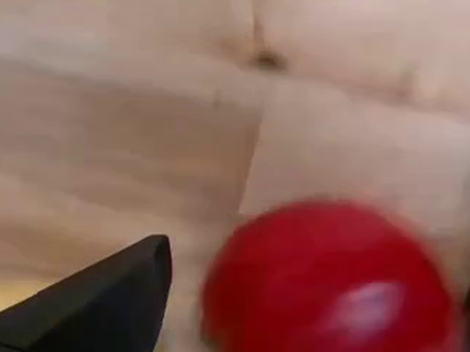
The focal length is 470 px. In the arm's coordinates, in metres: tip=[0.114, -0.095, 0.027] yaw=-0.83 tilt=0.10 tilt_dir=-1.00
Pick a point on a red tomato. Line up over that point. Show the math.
Red tomato: pixel (335, 325)
Going straight down, the gripper lands at: (320, 186)
Gap right in the image ≈ -0.001 m
Gap up in the image ≈ -0.021 m
Image right, in the arm's axes = (cos(yaw), sin(yaw)) = (cos(-0.83), sin(-0.83)) = (0.675, -0.738)
Image up, in the arm's axes = (-sin(yaw), cos(yaw)) = (0.738, 0.675)
Move = gap right × image right + gap up × image up = -0.001 × (0.675, -0.738) + (-0.021) × (0.738, 0.675) = (-0.016, -0.013) m
New position = tip + move = (0.114, -0.095) + (-0.016, -0.013) = (0.098, -0.108) m
Length of the move = √((-0.016)² + (-0.013)²) = 0.021 m
Lined up before the move (within 0.02 m)? 0.021 ≥ 0.02, so no
